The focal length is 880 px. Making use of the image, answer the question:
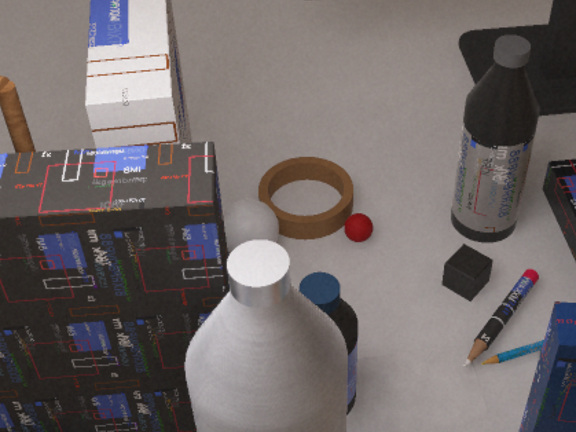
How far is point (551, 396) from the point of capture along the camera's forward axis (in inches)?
23.62

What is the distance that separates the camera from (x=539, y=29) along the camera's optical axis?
1.085 m

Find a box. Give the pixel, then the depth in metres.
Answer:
[47, 301], 0.513 metres

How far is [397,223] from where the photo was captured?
872 millimetres

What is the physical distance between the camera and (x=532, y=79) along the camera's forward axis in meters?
1.014

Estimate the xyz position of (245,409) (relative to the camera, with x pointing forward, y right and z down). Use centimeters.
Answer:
(44.8, -2.1, 9.7)

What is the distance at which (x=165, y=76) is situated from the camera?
58.1 cm

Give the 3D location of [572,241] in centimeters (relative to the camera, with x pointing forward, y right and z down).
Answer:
(82.8, 27.4, 2.5)

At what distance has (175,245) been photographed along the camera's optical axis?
48.6cm

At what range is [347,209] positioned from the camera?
86.3 cm

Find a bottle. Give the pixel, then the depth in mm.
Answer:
[495, 146], 761 mm

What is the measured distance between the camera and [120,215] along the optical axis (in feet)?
1.533
